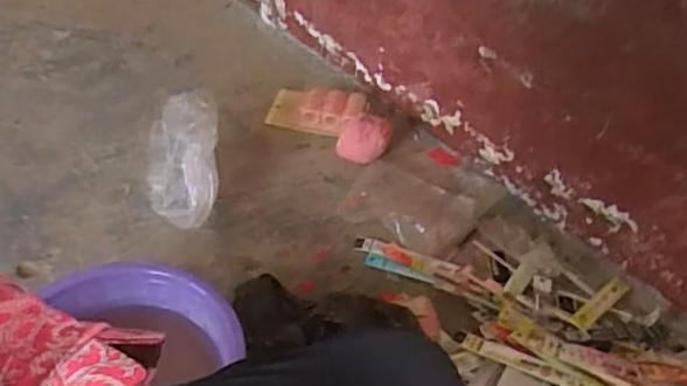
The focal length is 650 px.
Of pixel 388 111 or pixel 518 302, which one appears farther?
pixel 388 111

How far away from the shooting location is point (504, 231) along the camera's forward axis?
105.4cm

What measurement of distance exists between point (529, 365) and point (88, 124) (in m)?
0.860

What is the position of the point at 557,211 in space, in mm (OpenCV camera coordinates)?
(349, 30, 1067)

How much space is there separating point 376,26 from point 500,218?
1.500 ft

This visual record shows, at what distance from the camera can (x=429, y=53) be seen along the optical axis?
3.921 feet

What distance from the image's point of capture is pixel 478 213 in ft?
3.546

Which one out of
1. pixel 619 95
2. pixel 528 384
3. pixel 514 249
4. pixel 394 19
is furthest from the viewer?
pixel 394 19

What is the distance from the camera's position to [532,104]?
1030mm

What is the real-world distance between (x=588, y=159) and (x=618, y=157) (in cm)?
5.0

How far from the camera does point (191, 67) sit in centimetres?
132.9

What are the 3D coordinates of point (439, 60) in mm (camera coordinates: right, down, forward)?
(175, -240, 1185)

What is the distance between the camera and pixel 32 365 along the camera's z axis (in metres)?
0.248

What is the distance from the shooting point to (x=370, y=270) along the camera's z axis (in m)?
0.986

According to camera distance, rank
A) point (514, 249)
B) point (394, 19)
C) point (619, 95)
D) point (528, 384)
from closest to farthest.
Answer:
point (528, 384), point (619, 95), point (514, 249), point (394, 19)

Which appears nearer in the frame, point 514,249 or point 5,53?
point 514,249

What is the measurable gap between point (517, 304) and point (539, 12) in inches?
16.88

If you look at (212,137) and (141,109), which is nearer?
(212,137)

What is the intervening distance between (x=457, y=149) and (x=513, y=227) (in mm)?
199

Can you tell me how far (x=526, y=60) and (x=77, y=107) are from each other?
80.5cm

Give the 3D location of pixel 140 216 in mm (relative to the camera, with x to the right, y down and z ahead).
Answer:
(-318, 38, 1026)

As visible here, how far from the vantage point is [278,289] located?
2.958ft

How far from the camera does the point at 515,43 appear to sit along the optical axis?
1.023 meters
